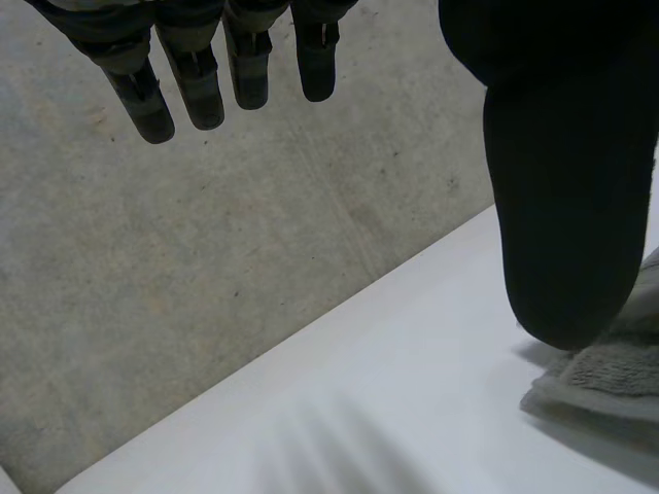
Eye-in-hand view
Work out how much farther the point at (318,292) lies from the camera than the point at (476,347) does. Depth difference is 30.2 cm.
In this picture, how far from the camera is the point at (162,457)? I'd say 45.8 cm.
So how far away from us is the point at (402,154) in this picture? Maybe 69.6 cm.
